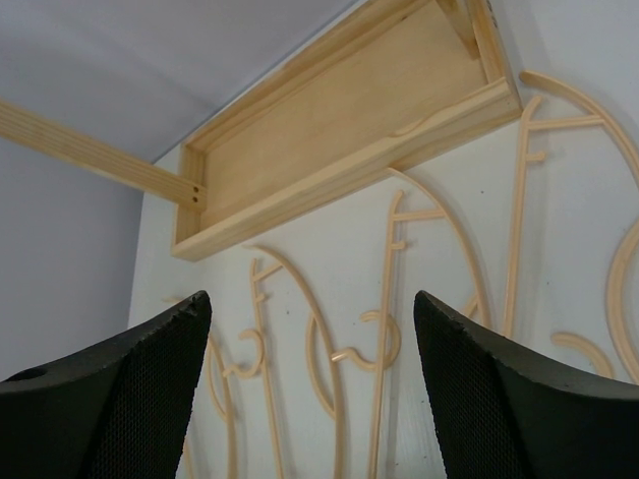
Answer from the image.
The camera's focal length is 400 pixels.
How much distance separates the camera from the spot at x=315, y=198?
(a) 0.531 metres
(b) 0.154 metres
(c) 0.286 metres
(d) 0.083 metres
(a)
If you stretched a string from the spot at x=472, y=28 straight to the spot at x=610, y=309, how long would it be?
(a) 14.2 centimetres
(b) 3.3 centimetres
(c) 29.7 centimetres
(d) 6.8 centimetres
(c)
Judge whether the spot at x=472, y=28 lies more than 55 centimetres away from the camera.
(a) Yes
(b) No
(b)
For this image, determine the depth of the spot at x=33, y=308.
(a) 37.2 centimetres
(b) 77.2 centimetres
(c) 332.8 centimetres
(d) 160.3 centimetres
(b)
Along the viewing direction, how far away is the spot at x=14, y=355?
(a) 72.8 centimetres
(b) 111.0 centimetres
(a)
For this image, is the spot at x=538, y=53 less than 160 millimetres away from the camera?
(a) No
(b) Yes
(a)
